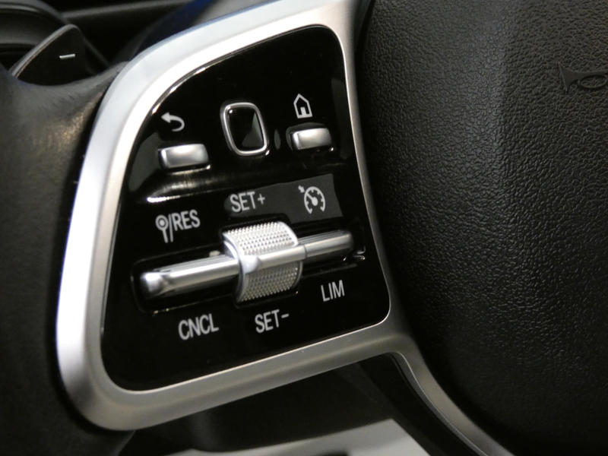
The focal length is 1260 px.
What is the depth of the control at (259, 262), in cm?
22.6
